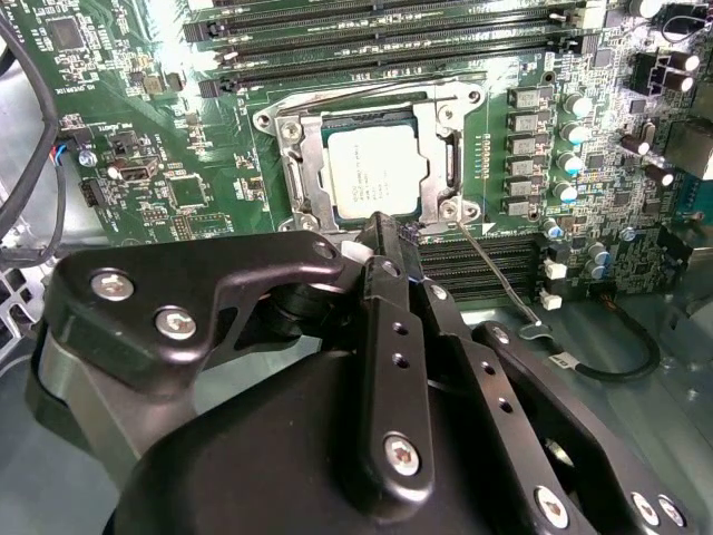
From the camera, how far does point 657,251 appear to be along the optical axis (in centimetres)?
23.4

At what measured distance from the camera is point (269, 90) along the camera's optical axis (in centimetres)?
19.1

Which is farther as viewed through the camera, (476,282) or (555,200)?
(476,282)

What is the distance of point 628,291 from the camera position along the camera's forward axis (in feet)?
0.810

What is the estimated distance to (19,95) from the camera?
0.673 ft

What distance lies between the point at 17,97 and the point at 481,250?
0.238m

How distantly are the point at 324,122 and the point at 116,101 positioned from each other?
9.4 centimetres

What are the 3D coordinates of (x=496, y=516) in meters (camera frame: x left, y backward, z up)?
(-0.022, -0.067, -0.039)

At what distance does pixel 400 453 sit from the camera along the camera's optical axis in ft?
0.209

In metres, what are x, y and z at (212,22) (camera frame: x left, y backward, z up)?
(0.055, -0.169, 0.093)

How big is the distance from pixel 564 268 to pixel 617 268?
4.5 centimetres

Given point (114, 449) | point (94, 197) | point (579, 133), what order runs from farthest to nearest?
point (94, 197), point (579, 133), point (114, 449)

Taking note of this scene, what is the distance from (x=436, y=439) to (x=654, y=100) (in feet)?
0.639

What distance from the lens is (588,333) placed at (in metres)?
0.231

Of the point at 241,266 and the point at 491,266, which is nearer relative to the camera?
the point at 241,266

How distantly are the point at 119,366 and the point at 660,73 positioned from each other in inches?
8.53

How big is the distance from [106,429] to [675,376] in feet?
0.752

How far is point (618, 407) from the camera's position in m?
0.194

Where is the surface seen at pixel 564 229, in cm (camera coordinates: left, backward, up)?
(-10.7, -22.5, 1.8)

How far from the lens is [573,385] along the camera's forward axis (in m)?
0.209

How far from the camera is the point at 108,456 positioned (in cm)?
6.5

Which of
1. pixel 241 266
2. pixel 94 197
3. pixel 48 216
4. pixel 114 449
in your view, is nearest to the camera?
pixel 114 449

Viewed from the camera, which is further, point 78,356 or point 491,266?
point 491,266
